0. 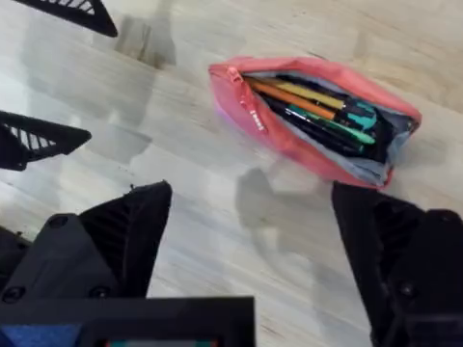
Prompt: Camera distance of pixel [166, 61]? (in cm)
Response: 45.6

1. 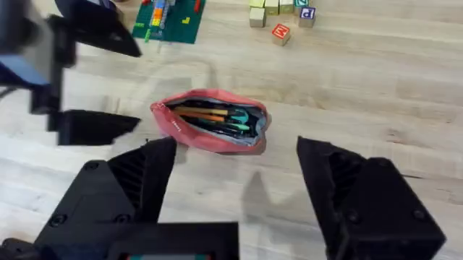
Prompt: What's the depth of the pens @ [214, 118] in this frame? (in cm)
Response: 51.9

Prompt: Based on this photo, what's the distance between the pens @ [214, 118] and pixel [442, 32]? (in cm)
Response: 50.0

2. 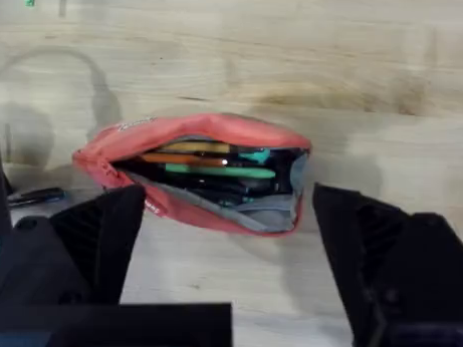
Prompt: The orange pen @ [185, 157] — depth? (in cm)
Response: 36.8

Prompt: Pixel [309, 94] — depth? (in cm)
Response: 39.1

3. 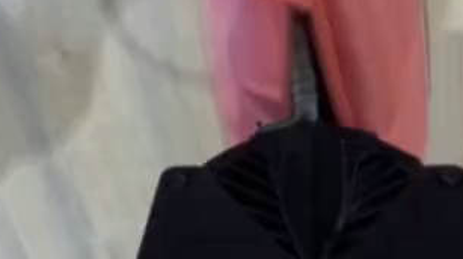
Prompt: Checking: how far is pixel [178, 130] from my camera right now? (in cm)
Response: 31.8

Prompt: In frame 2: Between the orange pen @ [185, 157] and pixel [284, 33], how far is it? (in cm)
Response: 16.8

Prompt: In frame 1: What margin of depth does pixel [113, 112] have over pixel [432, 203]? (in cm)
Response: 13.2

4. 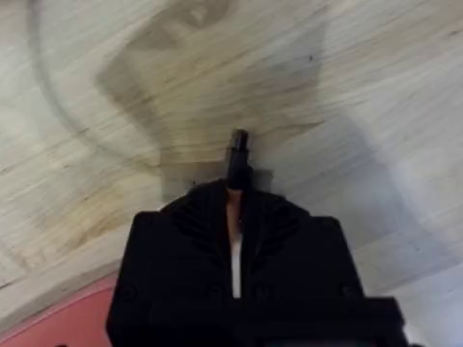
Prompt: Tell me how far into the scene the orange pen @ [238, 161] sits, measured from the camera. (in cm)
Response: 19.8

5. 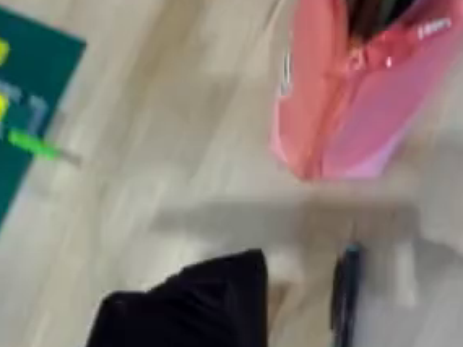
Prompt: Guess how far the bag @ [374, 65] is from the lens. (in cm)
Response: 31.3

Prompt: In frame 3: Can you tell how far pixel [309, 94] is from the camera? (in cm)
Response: 19.8

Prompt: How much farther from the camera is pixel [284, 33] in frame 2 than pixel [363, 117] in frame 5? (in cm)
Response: 5.2

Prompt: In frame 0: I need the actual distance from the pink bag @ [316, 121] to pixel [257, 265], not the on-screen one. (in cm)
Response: 19.4

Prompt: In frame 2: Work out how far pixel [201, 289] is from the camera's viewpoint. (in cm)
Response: 41.8

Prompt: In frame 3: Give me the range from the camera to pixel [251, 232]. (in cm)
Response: 14.4

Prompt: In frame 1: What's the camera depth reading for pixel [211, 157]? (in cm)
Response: 53.9

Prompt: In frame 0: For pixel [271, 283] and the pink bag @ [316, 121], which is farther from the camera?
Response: pixel [271, 283]

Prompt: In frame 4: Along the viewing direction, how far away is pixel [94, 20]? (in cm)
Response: 16.7

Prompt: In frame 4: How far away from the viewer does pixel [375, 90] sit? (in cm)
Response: 18.2

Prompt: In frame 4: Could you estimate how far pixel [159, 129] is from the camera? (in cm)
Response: 19.1

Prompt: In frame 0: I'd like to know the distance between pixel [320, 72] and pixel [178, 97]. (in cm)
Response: 19.3

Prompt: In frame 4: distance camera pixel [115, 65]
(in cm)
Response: 17.6

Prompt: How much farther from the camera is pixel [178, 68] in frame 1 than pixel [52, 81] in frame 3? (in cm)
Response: 28.5

